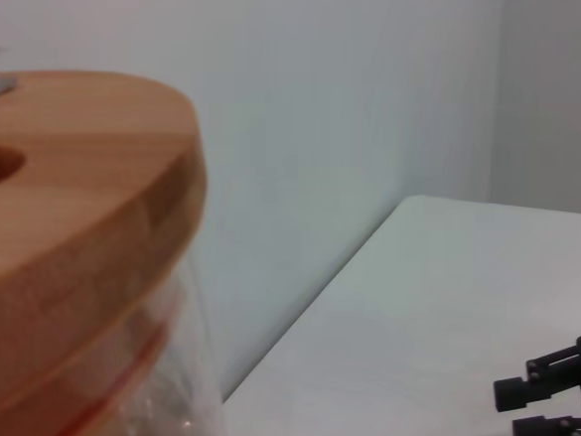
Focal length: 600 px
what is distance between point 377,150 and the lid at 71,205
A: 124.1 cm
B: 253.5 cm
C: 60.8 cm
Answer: C
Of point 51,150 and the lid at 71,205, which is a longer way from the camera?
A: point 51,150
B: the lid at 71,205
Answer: A
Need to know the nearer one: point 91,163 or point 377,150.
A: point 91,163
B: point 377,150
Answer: A
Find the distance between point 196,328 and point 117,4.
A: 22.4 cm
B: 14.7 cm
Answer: A
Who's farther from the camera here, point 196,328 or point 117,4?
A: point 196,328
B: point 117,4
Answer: A
